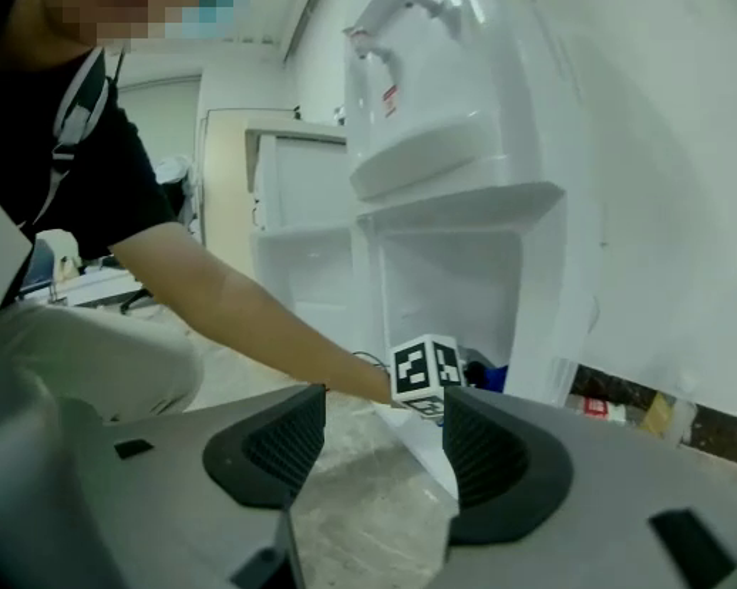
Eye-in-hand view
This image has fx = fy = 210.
[request] From the camera, how far is the open cabinet located at (x=440, y=289)? I need it in inches. No need to be exact. Reply in plain English.
[reply] Around 16 inches.
[request] How far away from the viewer does the spot at (x=339, y=424) sit? I need it in inches. No need to be exact. Reply in plain English.
[reply] It's 16 inches away.
[request] Give an estimate of the distance between the open cabinet located at (x=440, y=289) and the spot at (x=312, y=229). I need it in inches. No need to be exact. Reply in plain English.
[reply] It comes to 11 inches.
[request] Estimate how far the spot at (x=330, y=174) lies from the spot at (x=197, y=302) in the physical scene. I need it in inches. No need to be exact. Reply in plain English.
[reply] Straight line: 32 inches.
[request] Which one is closer to the lens, the spot at (x=330, y=174) or the spot at (x=312, y=229), in this image? Reply in plain English.
[reply] The spot at (x=312, y=229) is nearer.
[request] depth of the spot at (x=377, y=98)
I need it in inches. No need to be exact. Reply in plain English.
[reply] Roughly 10 inches from the viewpoint.
[request] Distance of the spot at (x=197, y=302) from the lens? I need it in inches. No need to be exact. Reply in plain English.
[reply] About 8 inches.
